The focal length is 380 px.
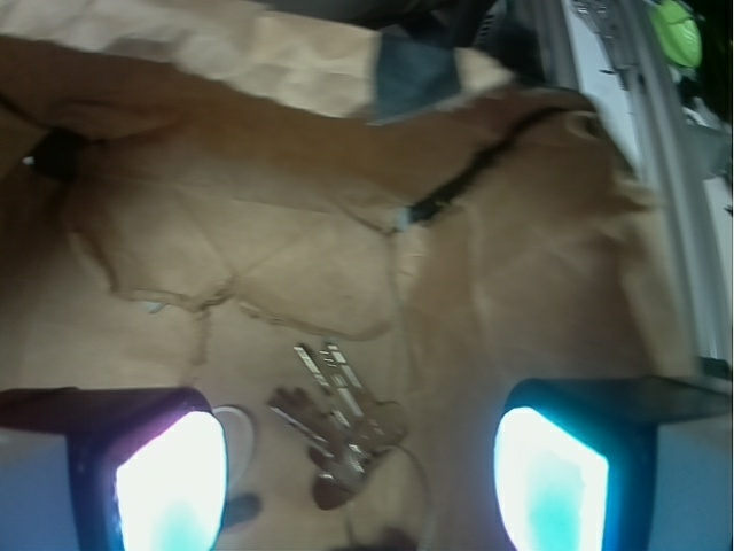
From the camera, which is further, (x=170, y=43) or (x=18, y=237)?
(x=18, y=237)

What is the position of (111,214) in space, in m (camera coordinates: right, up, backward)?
(-0.103, 0.029, -0.160)

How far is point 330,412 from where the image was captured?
16.5 centimetres

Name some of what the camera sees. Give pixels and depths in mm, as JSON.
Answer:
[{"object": "silver keys", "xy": [338, 426], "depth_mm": 164}, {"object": "brown paper", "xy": [288, 264], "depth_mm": 177}]

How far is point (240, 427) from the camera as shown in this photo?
0.155 metres

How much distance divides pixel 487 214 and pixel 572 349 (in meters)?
0.052

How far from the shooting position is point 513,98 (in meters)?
0.082

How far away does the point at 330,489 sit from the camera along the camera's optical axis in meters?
0.156

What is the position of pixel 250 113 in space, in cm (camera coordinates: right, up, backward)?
(-3.9, 6.7, -15.0)

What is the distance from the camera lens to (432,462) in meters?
0.166

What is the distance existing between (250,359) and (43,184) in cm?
11.6

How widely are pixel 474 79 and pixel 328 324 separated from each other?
0.395ft

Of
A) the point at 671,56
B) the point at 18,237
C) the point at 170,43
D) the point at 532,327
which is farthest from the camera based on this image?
the point at 671,56

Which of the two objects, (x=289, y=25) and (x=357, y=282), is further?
(x=357, y=282)

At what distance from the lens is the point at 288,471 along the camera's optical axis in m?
0.154

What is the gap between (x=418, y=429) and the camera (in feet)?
0.558

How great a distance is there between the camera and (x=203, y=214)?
0.171 m

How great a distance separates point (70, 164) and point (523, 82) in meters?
0.171
